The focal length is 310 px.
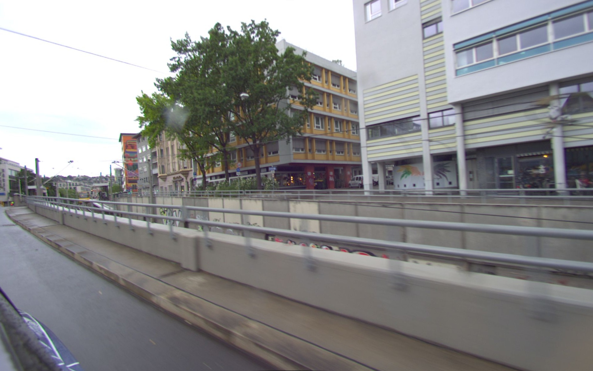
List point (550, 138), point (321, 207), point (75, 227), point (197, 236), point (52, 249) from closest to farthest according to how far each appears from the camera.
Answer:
1. point (52, 249)
2. point (75, 227)
3. point (321, 207)
4. point (550, 138)
5. point (197, 236)

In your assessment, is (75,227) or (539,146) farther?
(539,146)

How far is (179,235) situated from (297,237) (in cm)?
1299

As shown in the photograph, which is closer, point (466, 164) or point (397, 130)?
point (466, 164)

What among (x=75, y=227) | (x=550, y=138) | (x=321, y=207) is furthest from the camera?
(x=550, y=138)

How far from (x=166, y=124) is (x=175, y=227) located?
21.4m

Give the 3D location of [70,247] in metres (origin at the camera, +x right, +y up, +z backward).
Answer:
(-5.30, -1.46, -7.36)

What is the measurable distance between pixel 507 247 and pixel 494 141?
12.3m

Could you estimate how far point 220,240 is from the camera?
19630 mm

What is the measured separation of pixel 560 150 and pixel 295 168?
34.5 meters

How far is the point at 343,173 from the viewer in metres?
55.2

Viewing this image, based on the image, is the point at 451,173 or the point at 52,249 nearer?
the point at 52,249

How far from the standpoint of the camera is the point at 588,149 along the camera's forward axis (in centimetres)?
1671

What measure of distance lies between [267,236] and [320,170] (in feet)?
114

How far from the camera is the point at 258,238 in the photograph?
16809 mm

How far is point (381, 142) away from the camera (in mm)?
24564

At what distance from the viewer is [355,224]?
493 inches

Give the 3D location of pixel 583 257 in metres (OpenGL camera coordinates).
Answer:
(7.53, -1.83, -7.96)

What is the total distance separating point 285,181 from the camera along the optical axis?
147 feet

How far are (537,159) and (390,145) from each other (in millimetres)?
9150

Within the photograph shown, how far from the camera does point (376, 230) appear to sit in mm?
11905

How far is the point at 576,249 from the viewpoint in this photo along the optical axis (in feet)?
26.4

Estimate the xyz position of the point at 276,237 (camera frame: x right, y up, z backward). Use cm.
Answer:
(-78, -268, -1593)
